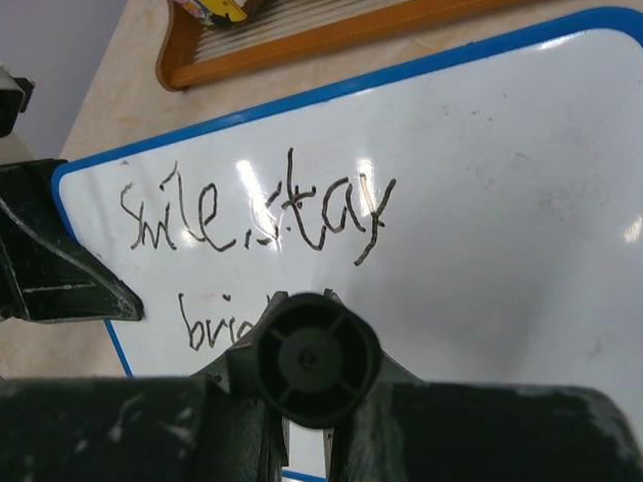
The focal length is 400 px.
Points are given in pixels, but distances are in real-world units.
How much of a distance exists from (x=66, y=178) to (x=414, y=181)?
0.211m

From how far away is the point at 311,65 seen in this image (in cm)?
38.2

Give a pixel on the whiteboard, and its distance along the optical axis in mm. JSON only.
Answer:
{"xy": [485, 201], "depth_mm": 142}

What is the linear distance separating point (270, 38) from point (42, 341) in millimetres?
452

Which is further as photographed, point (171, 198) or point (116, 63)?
point (116, 63)

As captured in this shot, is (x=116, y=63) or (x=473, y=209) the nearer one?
(x=473, y=209)

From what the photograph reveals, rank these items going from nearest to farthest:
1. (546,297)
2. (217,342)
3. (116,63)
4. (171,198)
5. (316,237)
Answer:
1. (546,297)
2. (316,237)
3. (171,198)
4. (217,342)
5. (116,63)

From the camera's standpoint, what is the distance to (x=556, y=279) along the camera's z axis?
0.460 feet

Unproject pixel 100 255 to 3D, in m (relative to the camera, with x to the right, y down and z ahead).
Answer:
(-0.140, 0.009, 0.251)

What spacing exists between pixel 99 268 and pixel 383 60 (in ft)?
0.888

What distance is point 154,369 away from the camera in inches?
10.52

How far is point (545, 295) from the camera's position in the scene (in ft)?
0.472

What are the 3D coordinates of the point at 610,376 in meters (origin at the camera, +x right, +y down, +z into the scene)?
(0.105, 0.049, 0.144)

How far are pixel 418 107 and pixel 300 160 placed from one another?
53 millimetres

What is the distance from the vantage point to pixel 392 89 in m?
0.145

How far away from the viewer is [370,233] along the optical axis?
16.7 cm

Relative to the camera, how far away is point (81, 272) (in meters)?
0.246

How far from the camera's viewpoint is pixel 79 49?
65.6cm
